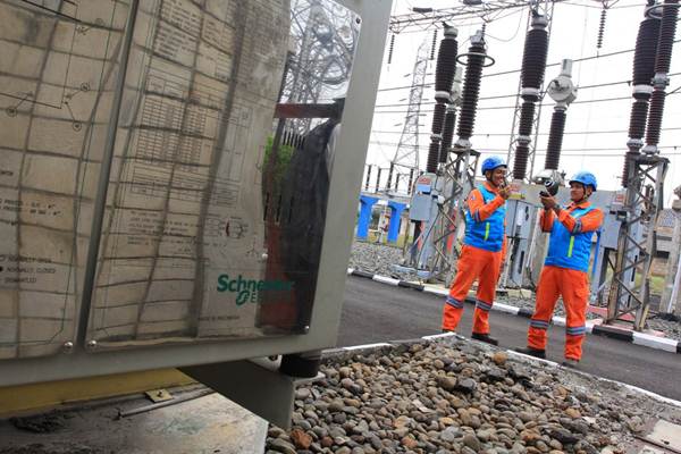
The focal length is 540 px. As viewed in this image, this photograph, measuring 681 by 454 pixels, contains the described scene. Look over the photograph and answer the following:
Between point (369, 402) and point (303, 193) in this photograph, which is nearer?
point (303, 193)

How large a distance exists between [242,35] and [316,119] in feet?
1.15

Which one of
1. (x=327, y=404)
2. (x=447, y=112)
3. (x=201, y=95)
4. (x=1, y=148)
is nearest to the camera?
(x=1, y=148)

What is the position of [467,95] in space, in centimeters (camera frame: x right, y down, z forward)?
(267, -277, 1140)

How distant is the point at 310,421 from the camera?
3.11 m

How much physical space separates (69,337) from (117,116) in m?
0.50

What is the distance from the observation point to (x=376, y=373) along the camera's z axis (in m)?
4.26

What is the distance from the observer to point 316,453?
2.78 m

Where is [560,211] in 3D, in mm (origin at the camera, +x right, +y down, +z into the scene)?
(2469, -172, 6070)

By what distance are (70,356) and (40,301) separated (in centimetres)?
16

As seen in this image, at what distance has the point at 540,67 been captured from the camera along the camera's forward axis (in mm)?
11789

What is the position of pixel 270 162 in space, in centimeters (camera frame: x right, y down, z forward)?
(-20, -18, 154)

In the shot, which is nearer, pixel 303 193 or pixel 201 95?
pixel 201 95

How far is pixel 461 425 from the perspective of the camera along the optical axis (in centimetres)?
359

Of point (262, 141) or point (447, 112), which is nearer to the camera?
point (262, 141)

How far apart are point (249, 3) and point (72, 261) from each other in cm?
78

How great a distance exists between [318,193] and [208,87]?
1.62ft

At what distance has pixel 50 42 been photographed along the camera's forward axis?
1.08 meters

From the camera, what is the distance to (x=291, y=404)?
2008mm

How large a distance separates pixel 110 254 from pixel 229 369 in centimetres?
103

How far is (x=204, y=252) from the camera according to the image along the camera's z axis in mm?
1415

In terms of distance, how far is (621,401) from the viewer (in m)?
4.72

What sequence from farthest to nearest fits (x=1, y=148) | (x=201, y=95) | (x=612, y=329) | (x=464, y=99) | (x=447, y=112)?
1. (x=447, y=112)
2. (x=464, y=99)
3. (x=612, y=329)
4. (x=201, y=95)
5. (x=1, y=148)
